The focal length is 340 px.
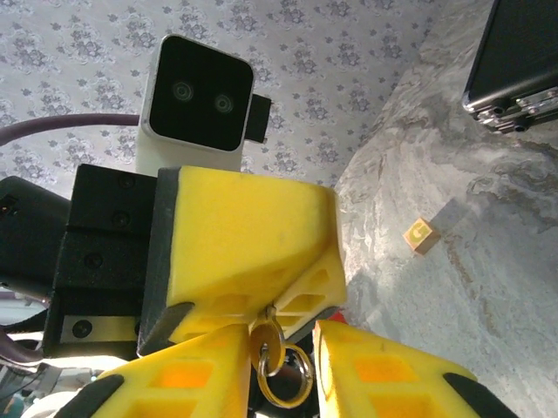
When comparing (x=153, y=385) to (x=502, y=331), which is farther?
(x=502, y=331)

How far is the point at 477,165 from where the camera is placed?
36.2cm

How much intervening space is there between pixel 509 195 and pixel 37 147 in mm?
687

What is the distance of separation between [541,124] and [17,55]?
72.3cm

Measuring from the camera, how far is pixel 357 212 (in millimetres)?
536

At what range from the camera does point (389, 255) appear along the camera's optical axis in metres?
0.419

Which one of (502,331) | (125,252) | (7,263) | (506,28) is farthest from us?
(506,28)

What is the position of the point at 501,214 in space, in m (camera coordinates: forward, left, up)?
(0.308, -0.202, -0.005)

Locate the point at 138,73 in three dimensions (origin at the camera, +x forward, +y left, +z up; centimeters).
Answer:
(57.8, 24.3, 23.3)

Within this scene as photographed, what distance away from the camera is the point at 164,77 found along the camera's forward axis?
0.141 metres

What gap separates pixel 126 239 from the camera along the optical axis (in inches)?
4.96

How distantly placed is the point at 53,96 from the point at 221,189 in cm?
63.8

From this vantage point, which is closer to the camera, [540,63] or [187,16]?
[540,63]

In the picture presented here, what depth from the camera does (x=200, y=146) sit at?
0.497 ft

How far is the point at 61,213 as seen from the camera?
7.10 inches

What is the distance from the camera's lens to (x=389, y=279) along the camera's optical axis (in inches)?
15.69

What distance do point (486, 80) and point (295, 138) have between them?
379 millimetres

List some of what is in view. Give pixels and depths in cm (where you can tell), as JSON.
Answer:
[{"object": "small yellowish block", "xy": [421, 235], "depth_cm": 36.6}, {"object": "key", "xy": [264, 341], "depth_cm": 8.7}, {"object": "black box", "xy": [519, 61], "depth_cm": 28.8}, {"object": "silver ring", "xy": [286, 376]}]
